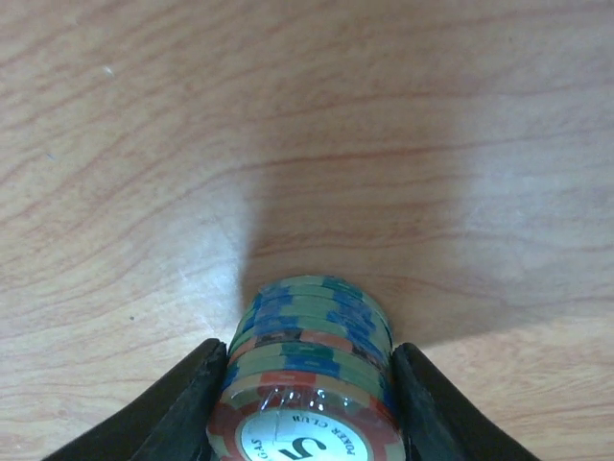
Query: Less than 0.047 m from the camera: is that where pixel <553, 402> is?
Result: Nope
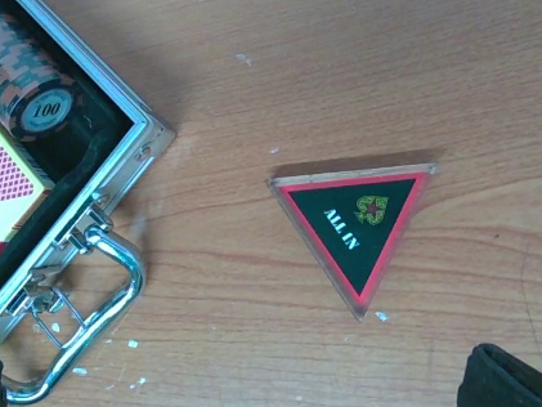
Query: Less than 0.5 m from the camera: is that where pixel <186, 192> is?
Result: Yep
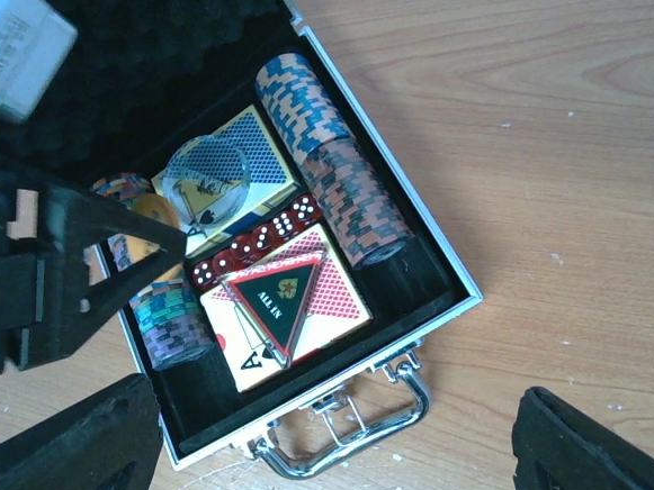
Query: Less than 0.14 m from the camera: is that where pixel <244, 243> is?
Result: Nope
